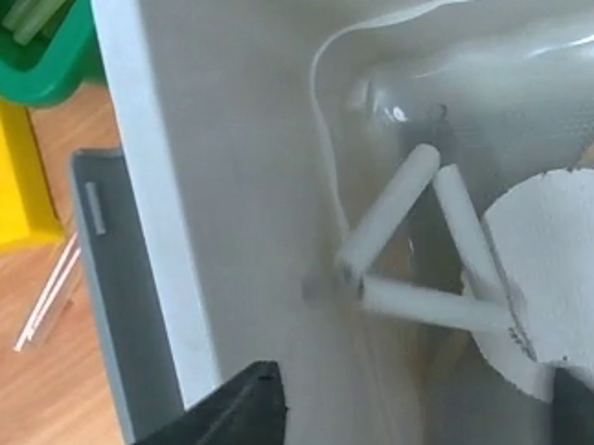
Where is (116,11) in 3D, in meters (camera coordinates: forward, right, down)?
(0.187, -0.039, -0.046)

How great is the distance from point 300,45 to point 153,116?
0.089 metres

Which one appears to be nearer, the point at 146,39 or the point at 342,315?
the point at 146,39

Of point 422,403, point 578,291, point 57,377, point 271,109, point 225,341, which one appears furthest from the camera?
point 57,377

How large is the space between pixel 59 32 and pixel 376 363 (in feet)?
0.514

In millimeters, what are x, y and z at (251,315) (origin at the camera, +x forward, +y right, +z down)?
(197, -11, 23)

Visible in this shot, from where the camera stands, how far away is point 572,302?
26.7 centimetres

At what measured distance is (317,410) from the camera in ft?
0.705

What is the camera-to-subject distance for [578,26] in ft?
0.941

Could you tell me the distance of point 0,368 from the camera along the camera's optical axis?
37.1cm

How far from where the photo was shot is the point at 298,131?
253 mm

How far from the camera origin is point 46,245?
0.363 m

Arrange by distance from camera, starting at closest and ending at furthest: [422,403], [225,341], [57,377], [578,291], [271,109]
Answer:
[225,341], [271,109], [578,291], [422,403], [57,377]

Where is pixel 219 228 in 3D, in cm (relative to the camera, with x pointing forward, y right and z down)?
(19.5, -1.8, 0.2)

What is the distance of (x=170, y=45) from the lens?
194 mm

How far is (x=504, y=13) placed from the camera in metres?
0.275

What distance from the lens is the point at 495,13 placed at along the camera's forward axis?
0.274 metres

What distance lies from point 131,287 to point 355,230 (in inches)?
3.28

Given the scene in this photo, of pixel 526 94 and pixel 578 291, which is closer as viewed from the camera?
pixel 578 291

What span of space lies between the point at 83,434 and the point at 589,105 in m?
0.254

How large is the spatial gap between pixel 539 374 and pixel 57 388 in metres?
0.212

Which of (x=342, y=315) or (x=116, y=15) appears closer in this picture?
(x=116, y=15)

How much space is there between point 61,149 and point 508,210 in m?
0.196
